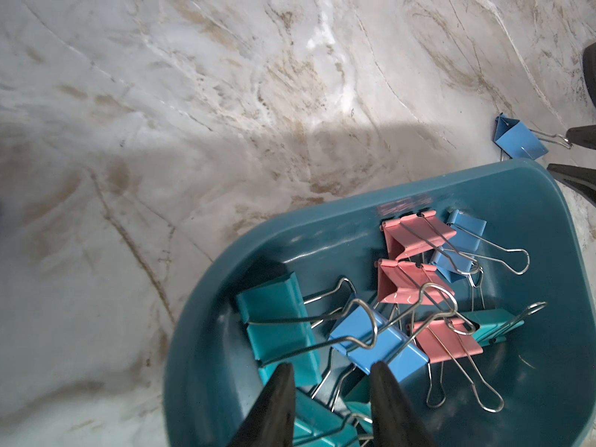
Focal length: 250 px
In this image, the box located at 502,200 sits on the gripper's right.
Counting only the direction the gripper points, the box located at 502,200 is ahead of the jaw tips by 112 mm.
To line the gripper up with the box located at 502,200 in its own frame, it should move 124 mm to the right and 23 mm up.
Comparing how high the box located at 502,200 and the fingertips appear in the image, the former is higher.
